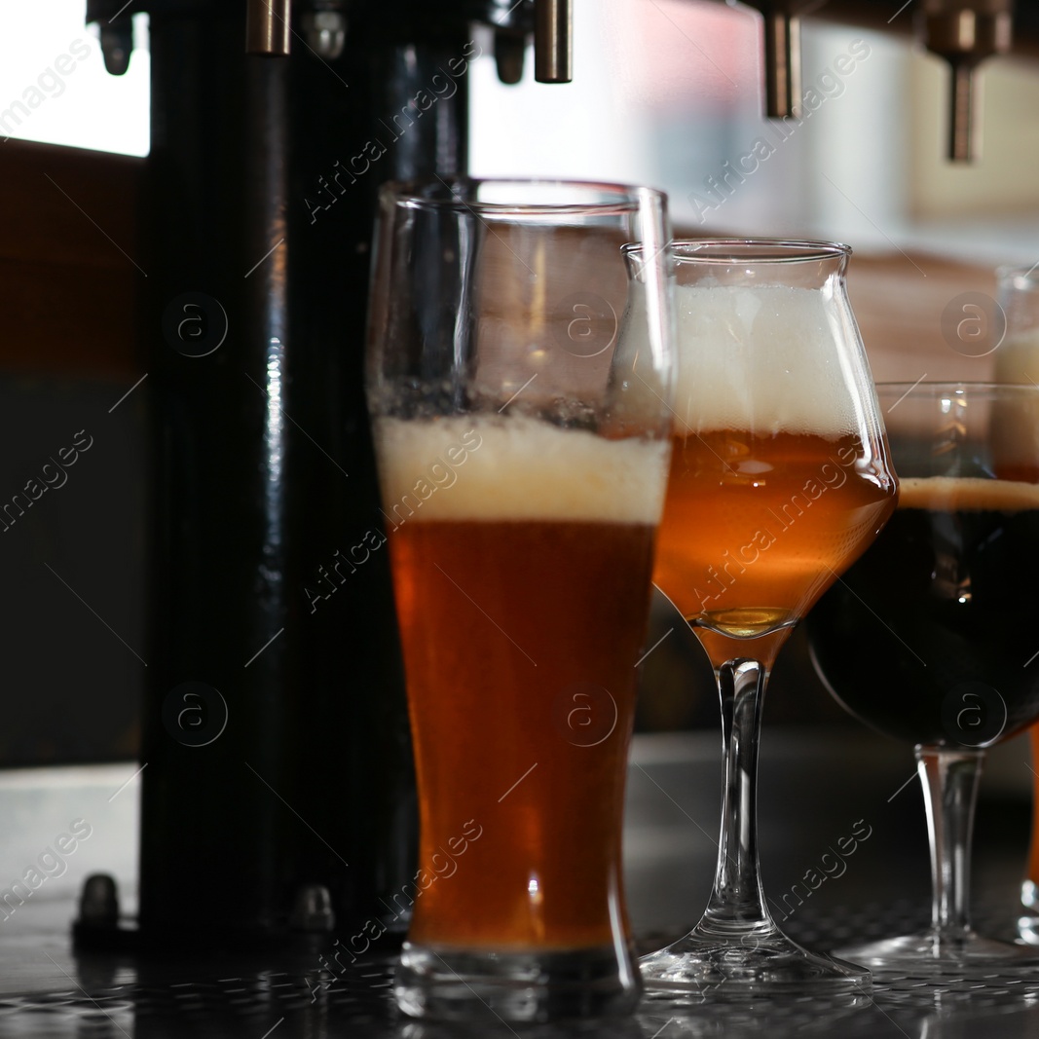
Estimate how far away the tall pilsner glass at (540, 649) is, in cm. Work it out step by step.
Edge pixels: (519, 180), (519, 1019)
True size ≈ 23.8 cm
Size in pixels = 1019 - 180 = 839 px
Focal length ≈ 5950 px
Distance from the camera = focal length * true size / size in pixels = 5950 * 23.8 / 839 = 168.8 cm
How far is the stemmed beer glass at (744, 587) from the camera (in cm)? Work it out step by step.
Edge pixels: (792, 243), (749, 994)
True size ≈ 22.0 cm
Size in pixels = sqrt((792 - 749)^2 + (994 - 243)^2) = 752 px
Distance from the camera = focal length * true size / size in pixels = 5950 * 22.0 / 752 = 174.1 cm
